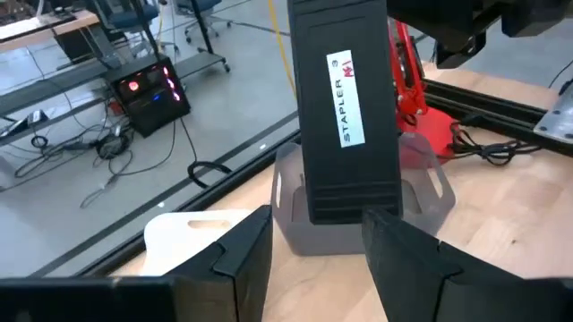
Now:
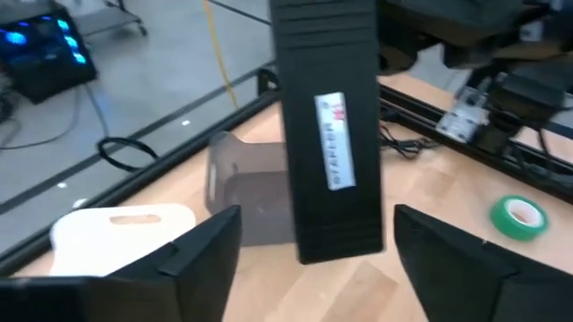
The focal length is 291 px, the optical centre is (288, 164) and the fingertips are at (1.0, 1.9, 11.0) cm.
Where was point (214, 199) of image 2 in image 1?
[279, 205]
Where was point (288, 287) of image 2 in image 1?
[355, 302]
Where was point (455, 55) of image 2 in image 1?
[516, 18]
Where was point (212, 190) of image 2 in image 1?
[278, 197]
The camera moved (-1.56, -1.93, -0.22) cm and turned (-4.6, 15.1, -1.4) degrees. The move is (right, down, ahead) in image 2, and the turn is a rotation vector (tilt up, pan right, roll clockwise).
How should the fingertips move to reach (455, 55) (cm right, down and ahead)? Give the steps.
Match in image 1: (516, 18)
Lens distortion: small
Without the rotation = (516, 18) rotated by (4.6, -15.1, 1.4) degrees = (421, 17)
Disparity in y = 17 - 55 = -38 px
Pixels from centre = 17 - 164 = -147 px
Depth = (focal length · move down - pixels from centre · move ahead) / disparity = (291 · (-1.93) - (-147) · (-0.22)) / (-38) = (-561.63 - 32.34) / (-38) = -593.97 / (-38) = 15.6 cm
Right of the camera = (x - centre x) · depth / focal length = (455 - 288) · 15.6 / 291 = 9.0 cm
Down from the camera = (y - centre y) · depth / focal length = (55 - 164) · 15.6 / 291 = -5.8 cm
Offset = (right, down, depth) - fingertips = (9.0, -5.8, 15.6) - (1.0, 1.9, 11.0) = (8.0, -7.7, 4.6) cm
Is that point where the fingertips would close? no
